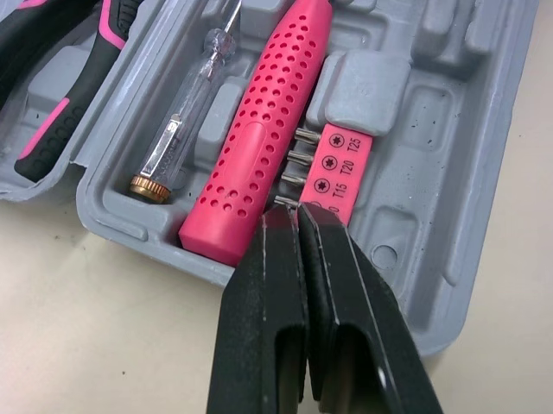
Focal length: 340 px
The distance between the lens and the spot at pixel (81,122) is 112 millimetres.
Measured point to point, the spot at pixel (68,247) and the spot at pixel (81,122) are 52 millimetres apart.
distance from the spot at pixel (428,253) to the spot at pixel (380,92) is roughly 53 millimetres
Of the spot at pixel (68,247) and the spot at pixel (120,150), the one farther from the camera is the spot at pixel (68,247).
